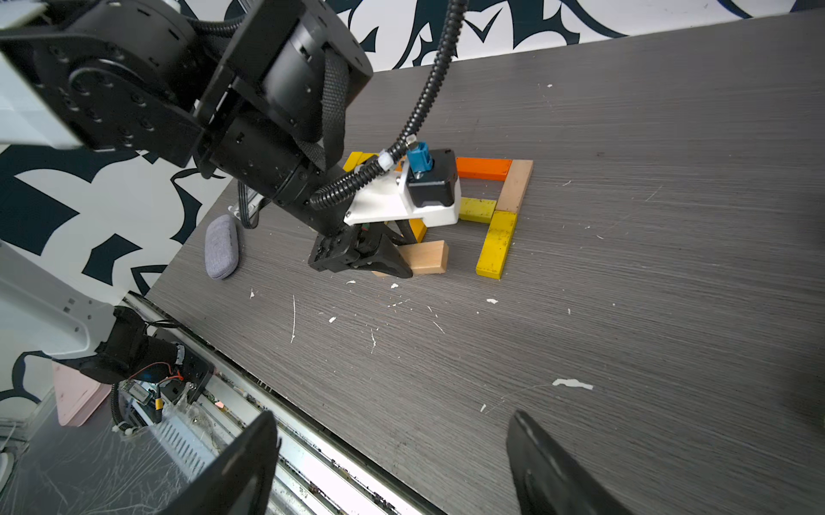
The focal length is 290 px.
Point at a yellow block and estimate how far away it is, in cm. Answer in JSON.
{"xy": [502, 224], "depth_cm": 37.7}
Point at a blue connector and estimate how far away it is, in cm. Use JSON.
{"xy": [419, 156], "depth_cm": 19.2}
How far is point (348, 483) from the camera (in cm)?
32.3
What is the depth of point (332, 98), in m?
0.171
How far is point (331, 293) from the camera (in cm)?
46.2
